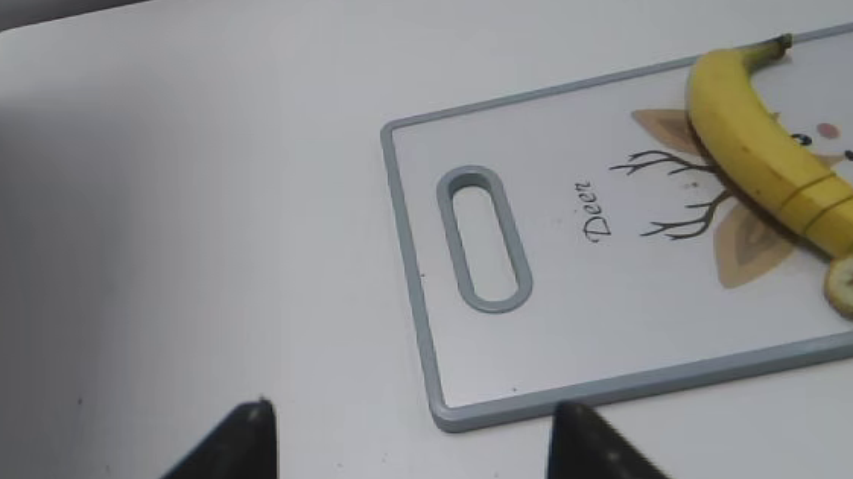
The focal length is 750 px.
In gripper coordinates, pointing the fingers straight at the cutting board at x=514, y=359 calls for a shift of 6 cm to the right and 11 cm down.
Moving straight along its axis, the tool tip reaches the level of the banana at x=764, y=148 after 28 cm.
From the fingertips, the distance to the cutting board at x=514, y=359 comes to 25 cm.
